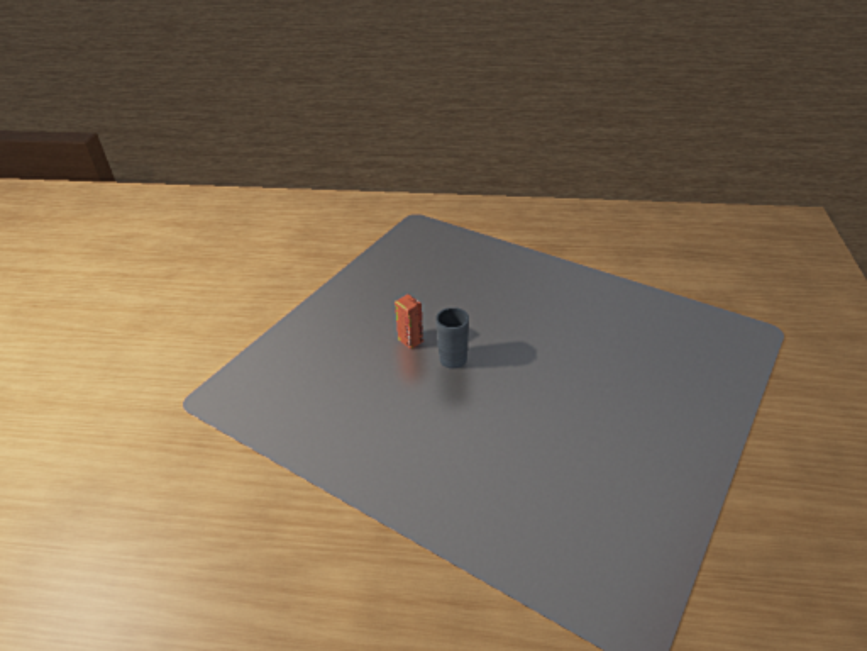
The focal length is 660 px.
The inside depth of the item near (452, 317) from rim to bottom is 5.0 cm.
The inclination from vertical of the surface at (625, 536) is 90°.
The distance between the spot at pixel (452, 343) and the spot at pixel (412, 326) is 5.1 cm.
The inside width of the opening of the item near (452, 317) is 2.7 cm.
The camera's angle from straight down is 49°.
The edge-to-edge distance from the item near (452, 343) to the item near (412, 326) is 2.4 cm.
